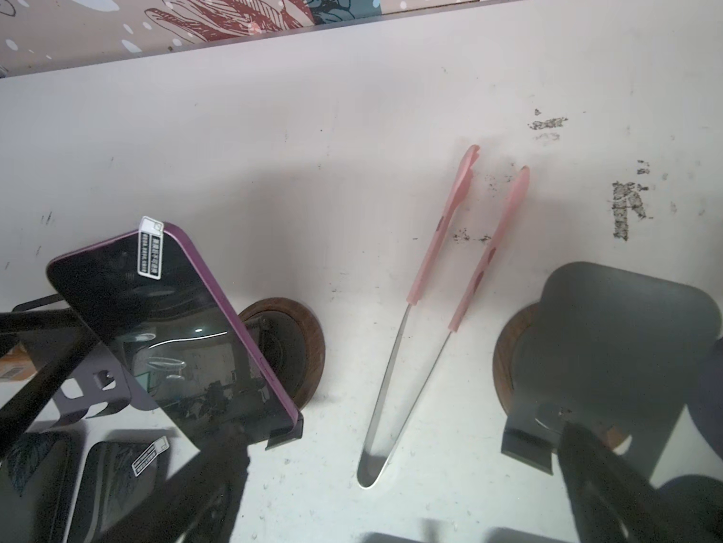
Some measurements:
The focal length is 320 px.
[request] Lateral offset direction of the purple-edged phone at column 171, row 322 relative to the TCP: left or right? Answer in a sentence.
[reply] The lateral correction needed for the purple-edged phone at column 171, row 322 is to the left.
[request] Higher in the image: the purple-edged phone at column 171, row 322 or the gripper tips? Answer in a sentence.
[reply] In the image, the purple-edged phone at column 171, row 322 appears higher than the gripper tips.
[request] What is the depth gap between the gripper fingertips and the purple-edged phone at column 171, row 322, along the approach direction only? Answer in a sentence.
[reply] Ignoring sideways offset, the purple-edged phone at column 171, row 322 is ahead of the fingertips along the gripper's axis by 78 millimetres.
